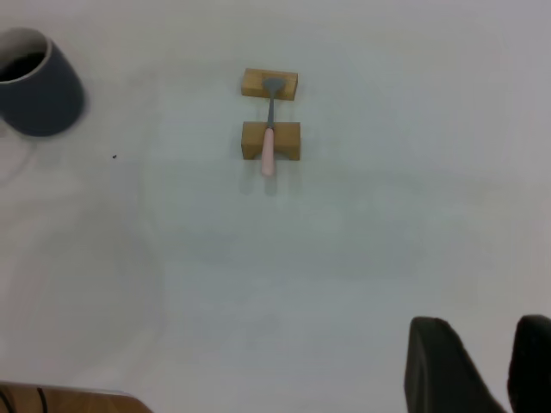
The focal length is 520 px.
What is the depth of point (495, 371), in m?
0.45
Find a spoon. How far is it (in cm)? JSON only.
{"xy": [268, 137], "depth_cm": 52.6}
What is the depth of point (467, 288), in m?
0.48
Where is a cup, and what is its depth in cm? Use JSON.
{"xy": [39, 82], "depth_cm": 50.2}
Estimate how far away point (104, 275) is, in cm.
49.7
